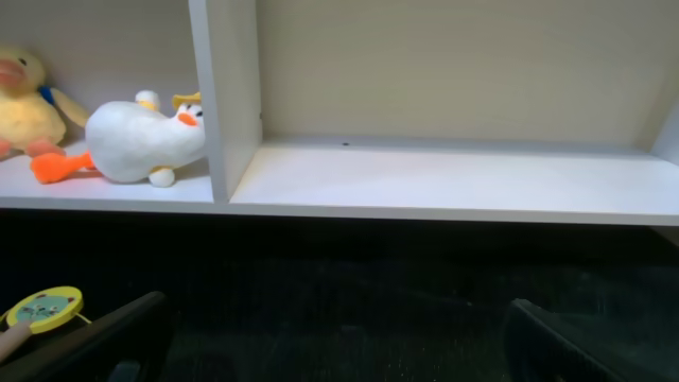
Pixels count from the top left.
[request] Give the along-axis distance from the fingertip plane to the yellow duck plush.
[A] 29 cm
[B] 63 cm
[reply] A
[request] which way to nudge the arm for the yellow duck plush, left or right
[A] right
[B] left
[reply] B
